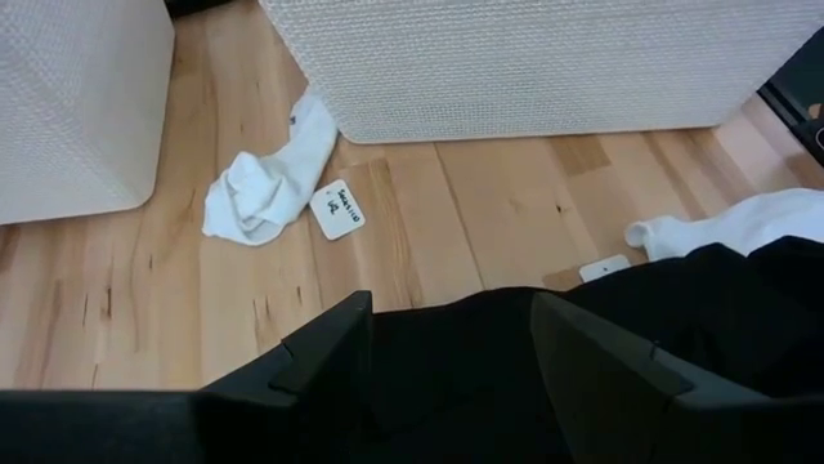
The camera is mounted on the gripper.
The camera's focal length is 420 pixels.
What tool-frame translation puts the tip on the dotted fabric @ [428, 70]?
A) left 0.2 centimetres, then down 6.5 centimetres, then forward 21.7 centimetres
B) left 0.2 centimetres, then up 6.5 centimetres, then forward 21.7 centimetres
B
Am I to the right of the garment @ [259, 195], meaning I should slide left?
A) No
B) Yes
B
How much reach is still needed along the approach axis to get level with the garment @ [259, 195]?
A) 11.2 centimetres
B) 51.0 centimetres
C) 24.0 centimetres
C
